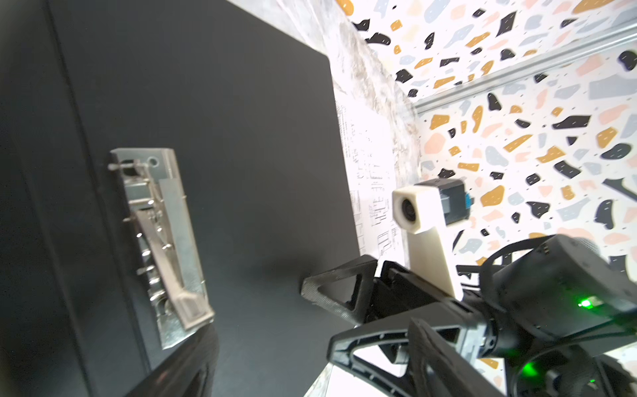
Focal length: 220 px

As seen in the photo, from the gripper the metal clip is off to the left.
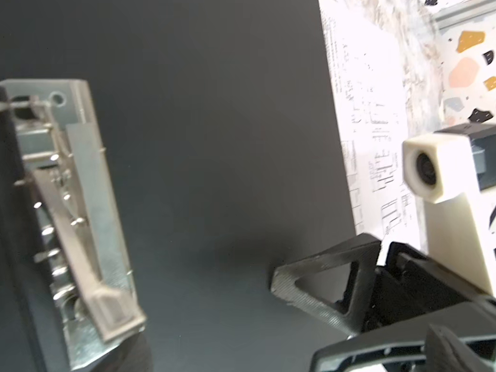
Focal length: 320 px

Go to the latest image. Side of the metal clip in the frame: left.
